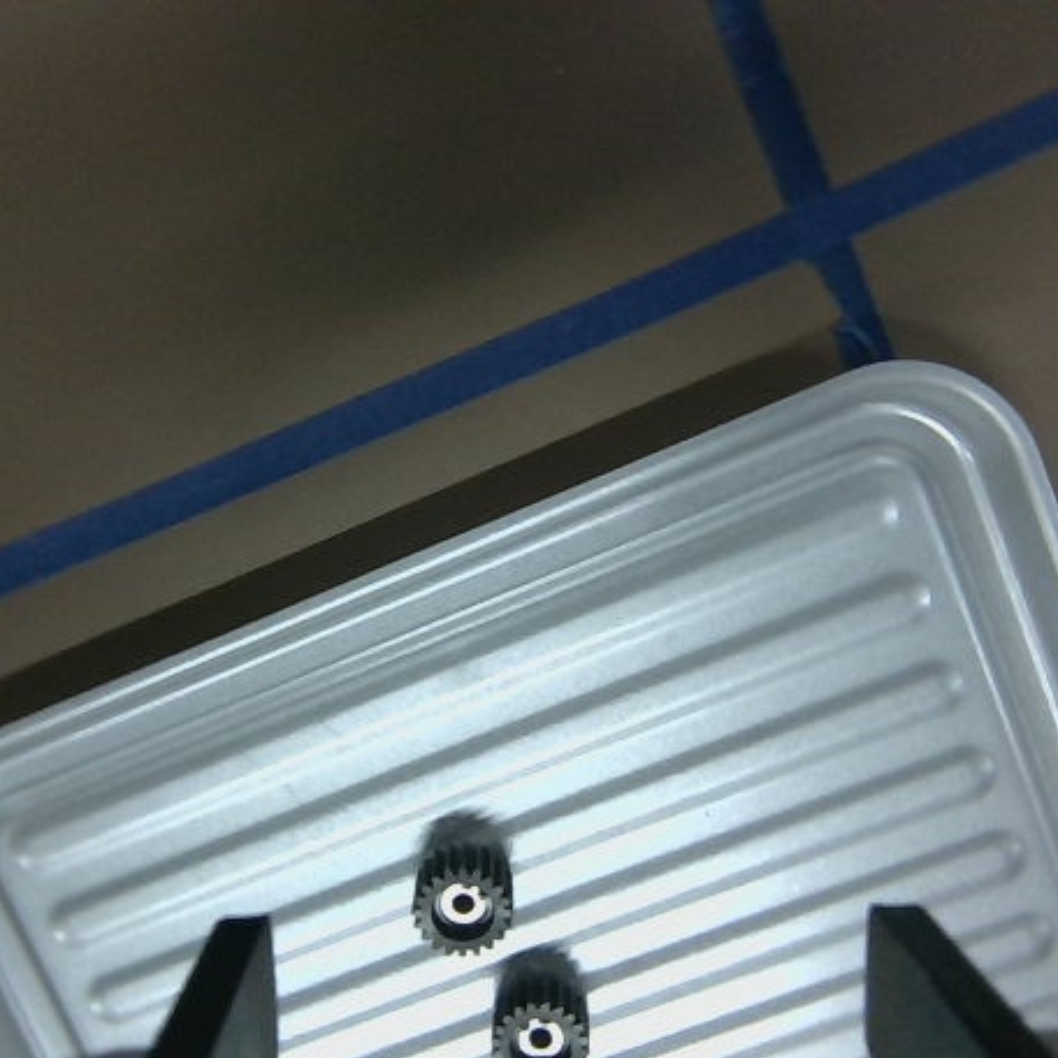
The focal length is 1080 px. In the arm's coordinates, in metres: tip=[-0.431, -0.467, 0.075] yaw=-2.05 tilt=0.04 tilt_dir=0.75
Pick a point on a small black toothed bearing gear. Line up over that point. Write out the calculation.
Small black toothed bearing gear: at (462, 892)
Spot straight below the gripper: (552, 783)
Gap right in the picture ≈ -0.021 m
Gap up in the picture ≈ -0.023 m
Picture right, in the arm's axes = (cos(yaw), sin(yaw)) = (cos(-2.05), sin(-2.05)) = (-0.461, -0.887)
Picture up, in the arm's axes = (-sin(yaw), cos(yaw)) = (0.887, -0.461)
Move = gap right × picture right + gap up × picture up = -0.021 × (-0.461, -0.887) + (-0.023) × (0.887, -0.461) = (-0.011, 0.029) m
New position = tip + move = (-0.431, -0.467) + (-0.011, 0.029) = (-0.442, -0.438) m
Distance to move = √((-0.011)² + 0.029²) = 0.031 m
Lined up to begin with (within 0.02 m)? 0.031 ≥ 0.02, so no
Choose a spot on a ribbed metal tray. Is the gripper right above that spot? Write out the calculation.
Ribbed metal tray: at (776, 678)
Spot straight below the gripper: (552, 783)
Gap right in the picture ≈ 0.048 m
Gap up in the picture ≈ 0.023 m
Picture right, in the arm's axes = (cos(yaw), sin(yaw)) = (cos(-2.05), sin(-2.05)) = (-0.461, -0.887)
Picture up, in the arm's axes = (-sin(yaw), cos(yaw)) = (0.887, -0.461)
Move = gap right × picture right + gap up × picture up = 0.048 × (-0.461, -0.887) + 0.023 × (0.887, -0.461) = (-0.002, -0.053) m
New position = tip + move = (-0.431, -0.467) + (-0.002, -0.053) = (-0.433, -0.520) m
Distance to move = √((-0.002)² + (-0.053)²) = 0.053 m
Lined up (within 0.02 m)? 0.053 ≥ 0.02, so no
